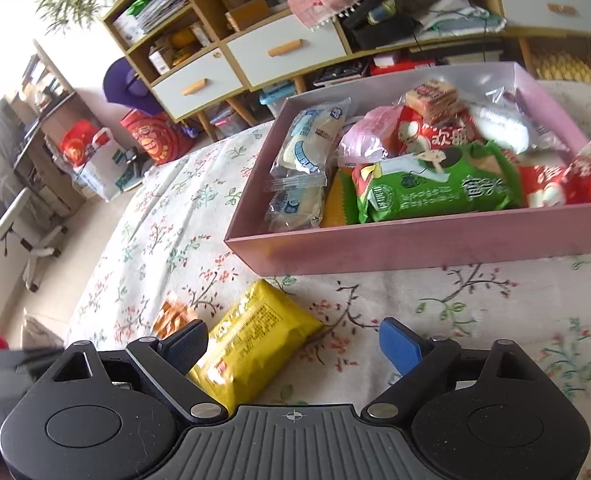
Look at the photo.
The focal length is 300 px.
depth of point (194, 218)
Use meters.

Estimated at 0.308 meters.

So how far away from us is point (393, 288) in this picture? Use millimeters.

I'd say 172 millimeters.

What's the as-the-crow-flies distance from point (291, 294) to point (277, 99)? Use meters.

Approximately 1.023 meters.

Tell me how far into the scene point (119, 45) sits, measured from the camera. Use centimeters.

Looks like 85.7 centimeters.

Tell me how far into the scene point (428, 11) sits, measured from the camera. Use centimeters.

Looks like 66.9 centimeters.

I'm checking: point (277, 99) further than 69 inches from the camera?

no

